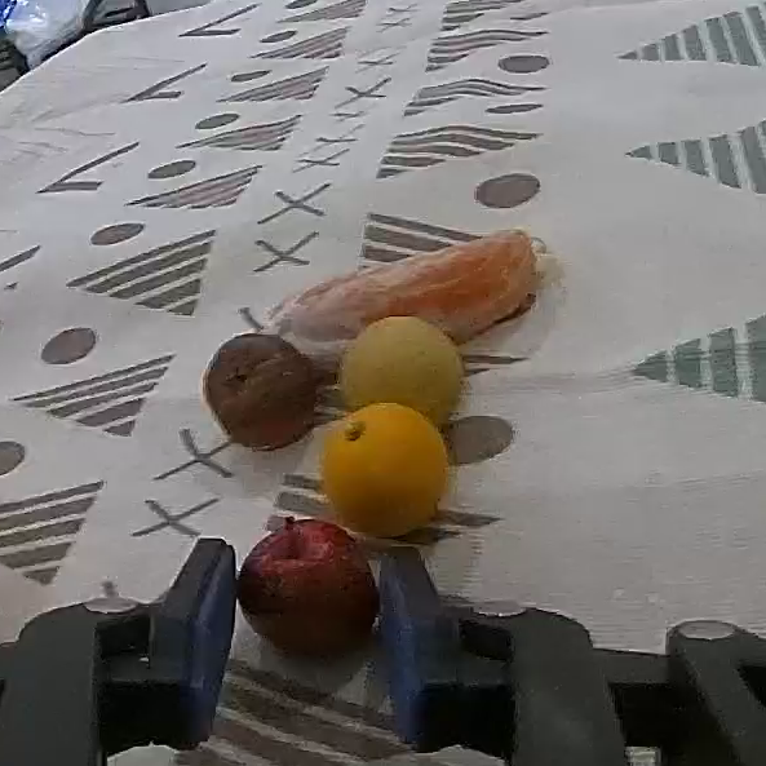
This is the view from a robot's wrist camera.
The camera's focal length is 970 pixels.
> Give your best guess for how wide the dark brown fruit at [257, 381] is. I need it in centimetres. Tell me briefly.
Just about 2.5 centimeters.
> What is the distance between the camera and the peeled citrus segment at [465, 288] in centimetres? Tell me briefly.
I'd estimate 21.3 centimeters.
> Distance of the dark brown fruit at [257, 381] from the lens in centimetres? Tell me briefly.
The depth is 20.4 centimeters.
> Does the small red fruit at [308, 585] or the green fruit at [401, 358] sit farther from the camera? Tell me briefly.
The green fruit, by depth.
